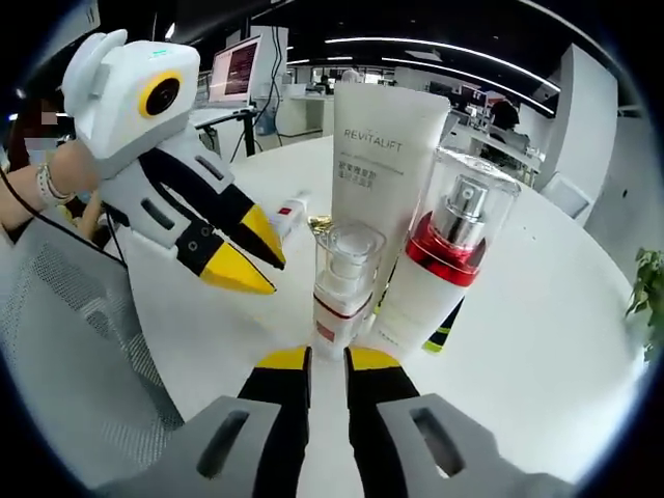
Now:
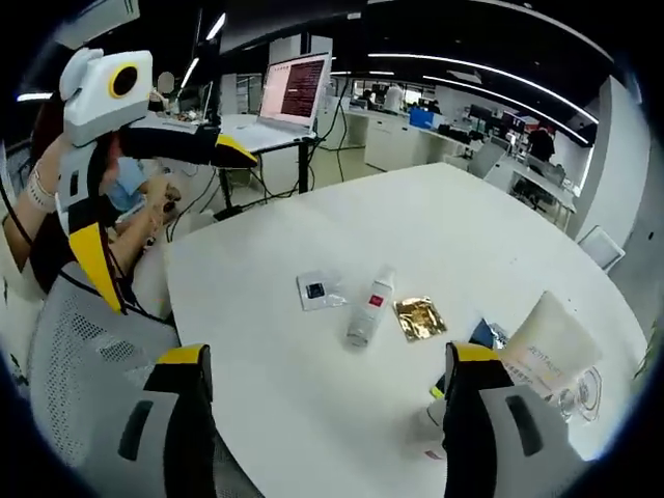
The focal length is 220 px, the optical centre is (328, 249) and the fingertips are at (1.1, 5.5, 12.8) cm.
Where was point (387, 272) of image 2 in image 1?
[302, 195]
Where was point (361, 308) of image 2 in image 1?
[270, 217]
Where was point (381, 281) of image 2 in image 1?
[293, 199]
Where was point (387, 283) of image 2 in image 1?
[299, 200]
